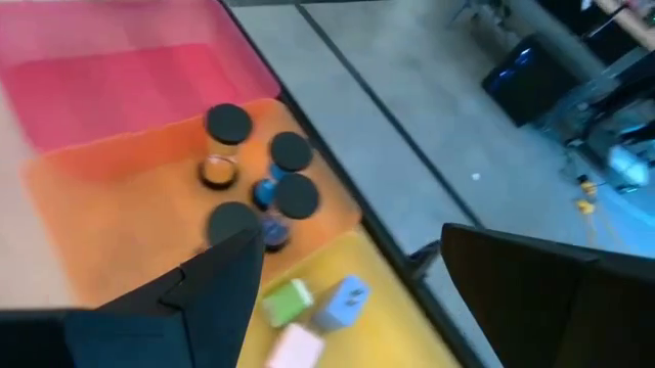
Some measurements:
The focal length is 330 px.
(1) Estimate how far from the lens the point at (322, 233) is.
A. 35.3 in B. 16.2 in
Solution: B
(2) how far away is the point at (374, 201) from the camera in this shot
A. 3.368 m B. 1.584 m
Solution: B
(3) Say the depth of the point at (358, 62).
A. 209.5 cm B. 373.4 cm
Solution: A
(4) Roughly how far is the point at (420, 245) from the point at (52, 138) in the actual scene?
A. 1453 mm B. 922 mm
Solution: A
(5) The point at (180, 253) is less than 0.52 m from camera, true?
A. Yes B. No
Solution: A
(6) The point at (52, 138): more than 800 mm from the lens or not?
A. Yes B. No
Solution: B
